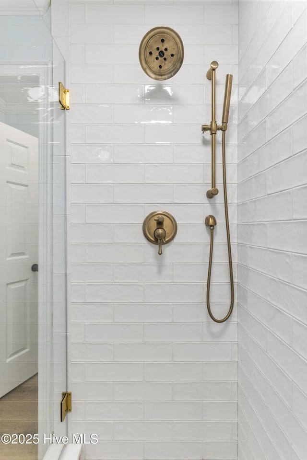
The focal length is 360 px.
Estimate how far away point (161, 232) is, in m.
1.683
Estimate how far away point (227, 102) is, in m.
1.562
